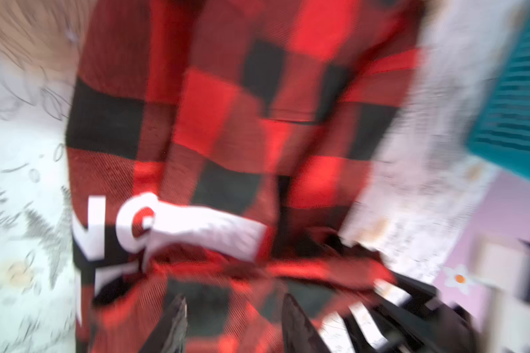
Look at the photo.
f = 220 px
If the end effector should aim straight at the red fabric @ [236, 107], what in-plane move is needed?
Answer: 2 mm right and 65 mm up
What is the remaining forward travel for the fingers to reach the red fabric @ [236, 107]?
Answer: 63 mm
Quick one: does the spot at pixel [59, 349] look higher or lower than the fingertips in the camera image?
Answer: lower
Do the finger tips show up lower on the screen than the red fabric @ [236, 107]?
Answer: yes
